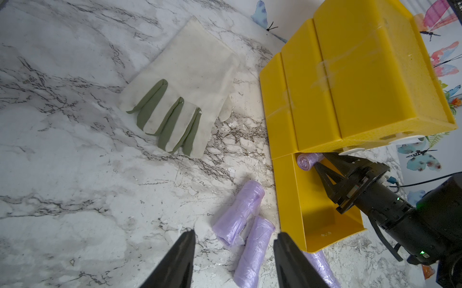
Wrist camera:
(1) In the camera's view, would moving the gripper a little to the right bring it sideways nearer to the purple roll at pixel column 306, row 161?
Solution: yes
(2) Reading the objects left to right like words in a sentence, does the pale glove at pixel column 184, row 82 come after or before the purple roll at pixel column 306, row 161?
Solution: before
(3) If the pale glove at pixel column 184, row 82 were moved across to the opposite side of the gripper, which way would it go in the image, left or right?
Solution: right
